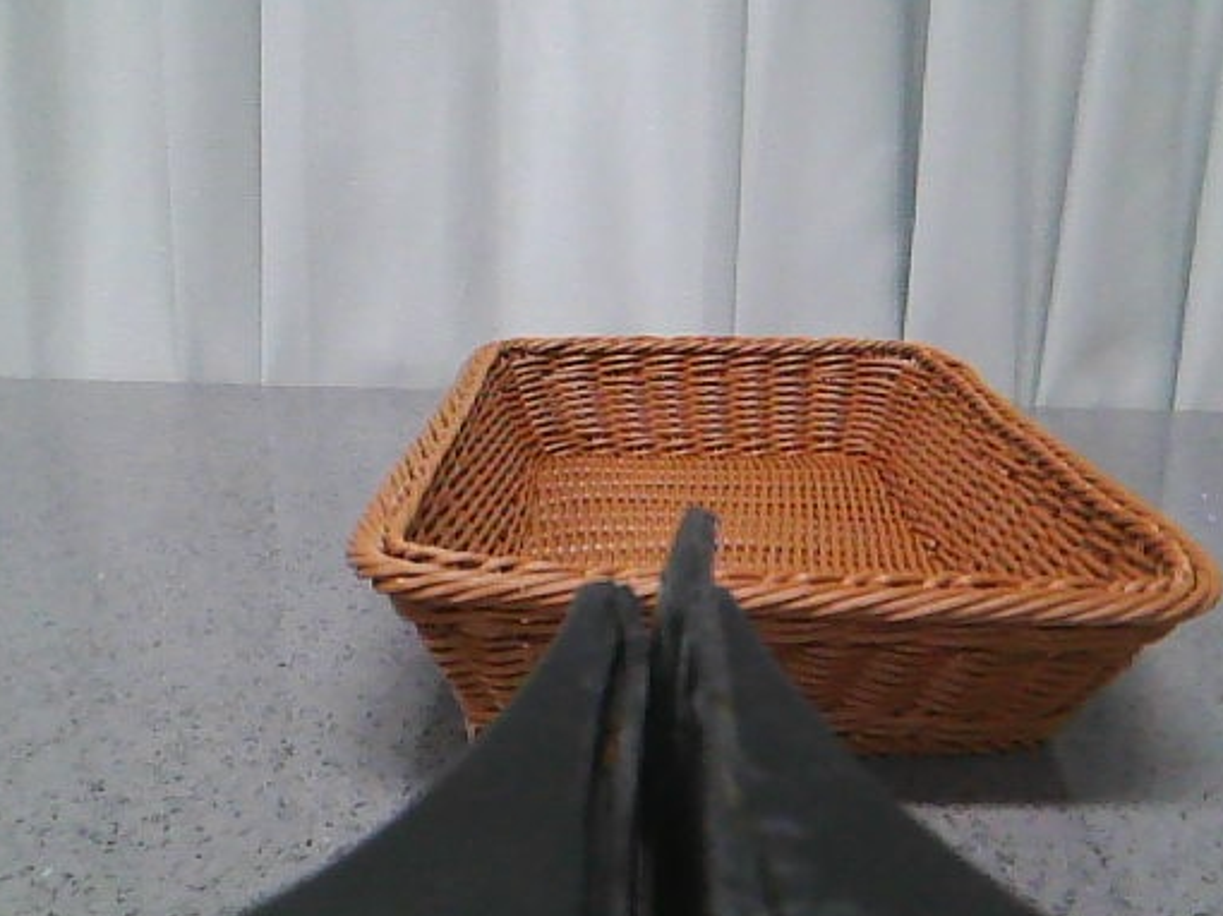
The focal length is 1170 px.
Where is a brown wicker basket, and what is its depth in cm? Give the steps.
Position in the image: (782, 600)
Opposite edges: (359, 521), (1214, 563)
Size in the image = √((1214 − 359)² + (563 − 521)²) = 856 px
Real size ≈ 24.0 cm
Depth = focal length × real size ÷ size in the image = 1170 × 24.0 ÷ 856 = 32.8 cm
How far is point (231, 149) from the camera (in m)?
0.755
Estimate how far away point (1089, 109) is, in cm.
75.9
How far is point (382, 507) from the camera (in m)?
0.347
